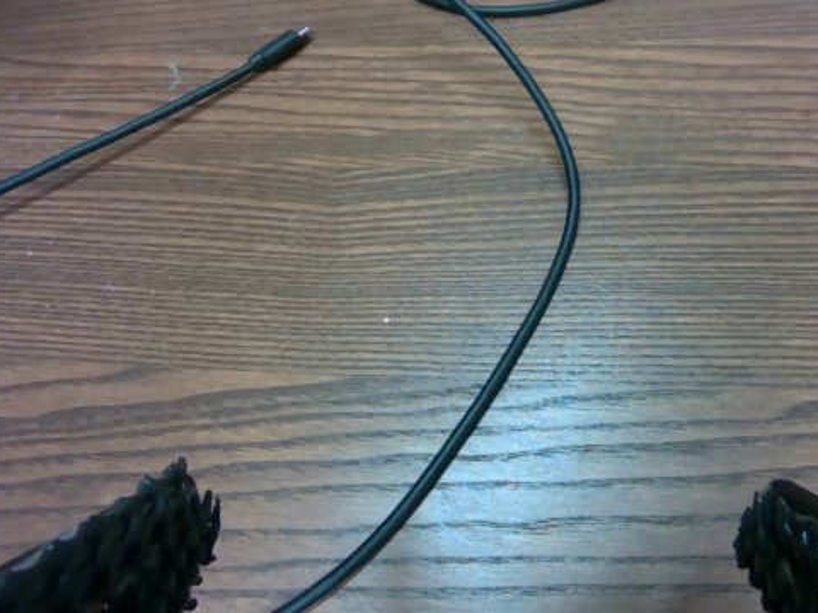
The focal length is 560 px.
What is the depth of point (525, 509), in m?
0.171
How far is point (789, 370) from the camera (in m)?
0.182
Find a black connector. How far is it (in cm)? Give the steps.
Location: (275, 53)
Endpoints: (254, 67), (309, 29)
Size in the image = √((309 − 254)² + (67 − 29)²) = 67 px
Real size ≈ 3.2 cm
Distance = focal length × real size ÷ size in the image = 560 × 3.2 ÷ 67 = 26.7 cm
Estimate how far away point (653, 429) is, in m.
0.178
